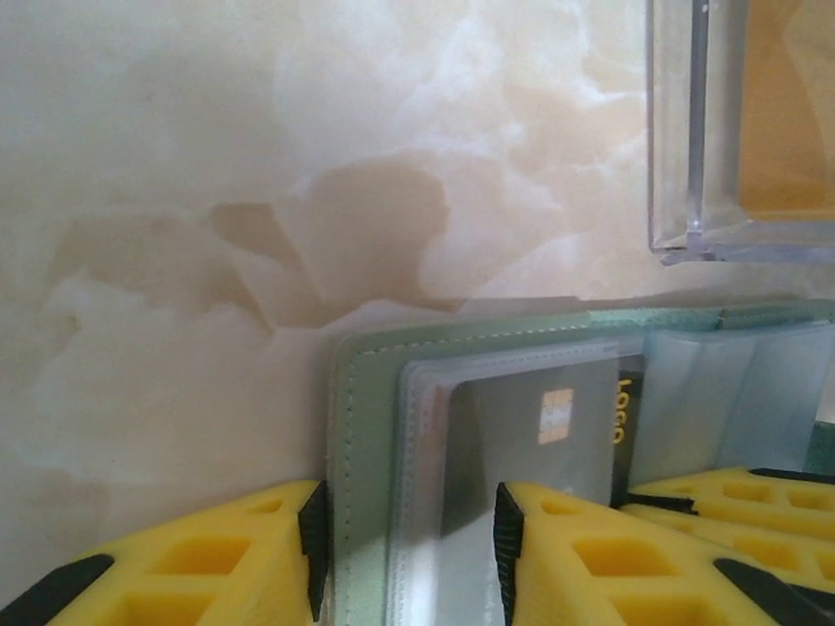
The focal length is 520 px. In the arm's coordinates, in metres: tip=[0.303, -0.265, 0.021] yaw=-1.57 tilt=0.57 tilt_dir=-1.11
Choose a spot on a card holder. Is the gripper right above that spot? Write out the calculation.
Card holder: at (343, 444)
Going straight down, the gripper lands at: (413, 504)
Error right in the image ≈ -0.012 m
Error up in the image ≈ 0.014 m
Image right, in the arm's axes = (cos(yaw), sin(yaw)) = (cos(-1.57), sin(-1.57)) = (0.001, -1.000)
Image up, in the arm's axes = (-sin(yaw), cos(yaw)) = (1.000, 0.001)
Move = error right × image right + error up × image up = -0.012 × (0.001, -1.000) + 0.014 × (1.000, 0.001) = (0.014, 0.012) m
Goal = tip + move = (0.303, -0.265) + (0.014, 0.012) = (0.317, -0.253) m
Length of the move = √(0.014² + 0.012²) = 0.018 m
Lined up (within 0.02 m)? 0.018 < 0.02, so yes
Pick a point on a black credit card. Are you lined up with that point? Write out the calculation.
Black credit card: at (536, 437)
Going straight down, the gripper lands at: (413, 504)
Error right in the image ≈ 0.026 m
Error up in the image ≈ 0.009 m
Image right, in the arm's axes = (cos(yaw), sin(yaw)) = (cos(-1.57), sin(-1.57)) = (0.001, -1.000)
Image up, in the arm's axes = (-sin(yaw), cos(yaw)) = (1.000, 0.001)
Move = error right × image right + error up × image up = 0.026 × (0.001, -1.000) + 0.009 × (1.000, 0.001) = (0.009, -0.026) m
Goal = tip + move = (0.303, -0.265) + (0.009, -0.026) = (0.312, -0.291) m
Length of the move = √(0.009² + (-0.026)²) = 0.028 m
Lined up (within 0.02 m)? 0.028 ≥ 0.02, so no
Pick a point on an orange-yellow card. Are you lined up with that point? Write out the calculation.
Orange-yellow card: at (789, 104)
Going straight down, the gripper lands at: (413, 504)
Error right in the image ≈ 0.085 m
Error up in the image ≈ 0.075 m
Image right, in the arm's axes = (cos(yaw), sin(yaw)) = (cos(-1.57), sin(-1.57)) = (0.001, -1.000)
Image up, in the arm's axes = (-sin(yaw), cos(yaw)) = (1.000, 0.001)
Move = error right × image right + error up × image up = 0.085 × (0.001, -1.000) + 0.075 × (1.000, 0.001) = (0.075, -0.085) m
Goal = tip + move = (0.303, -0.265) + (0.075, -0.085) = (0.378, -0.350) m
Length of the move = √(0.075² + (-0.085)²) = 0.113 m
Lined up (within 0.02 m)? 0.113 ≥ 0.02, so no
